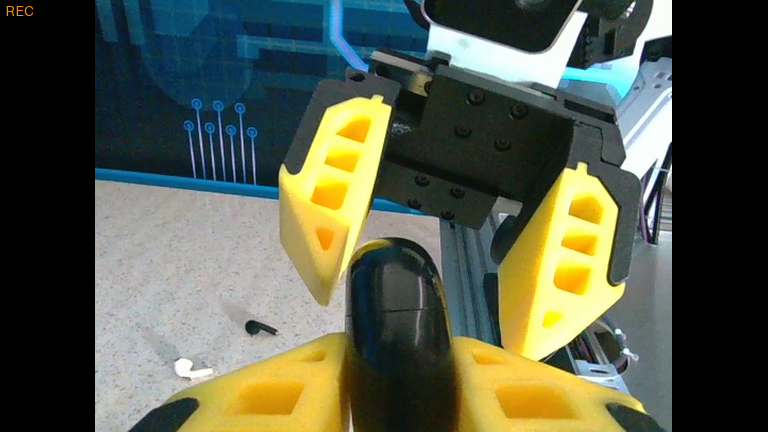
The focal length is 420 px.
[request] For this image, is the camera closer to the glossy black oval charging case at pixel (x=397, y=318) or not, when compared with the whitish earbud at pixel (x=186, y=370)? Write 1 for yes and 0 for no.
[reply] 1
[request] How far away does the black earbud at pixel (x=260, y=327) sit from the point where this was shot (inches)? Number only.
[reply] 16.4
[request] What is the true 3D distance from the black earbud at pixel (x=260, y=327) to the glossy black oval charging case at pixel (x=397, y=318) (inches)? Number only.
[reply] 14.9
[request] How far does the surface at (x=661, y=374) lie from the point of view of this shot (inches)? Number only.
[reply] 15.9
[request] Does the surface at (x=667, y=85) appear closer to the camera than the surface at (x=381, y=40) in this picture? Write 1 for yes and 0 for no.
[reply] 1
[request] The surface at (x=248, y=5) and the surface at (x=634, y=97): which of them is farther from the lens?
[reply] surface at (x=248, y=5)
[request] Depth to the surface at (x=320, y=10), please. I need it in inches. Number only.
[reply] 23.5
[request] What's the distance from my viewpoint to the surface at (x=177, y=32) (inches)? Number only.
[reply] 25.0
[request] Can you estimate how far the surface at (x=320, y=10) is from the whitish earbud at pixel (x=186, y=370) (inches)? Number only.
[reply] 19.7
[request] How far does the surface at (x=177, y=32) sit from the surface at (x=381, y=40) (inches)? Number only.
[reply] 12.5
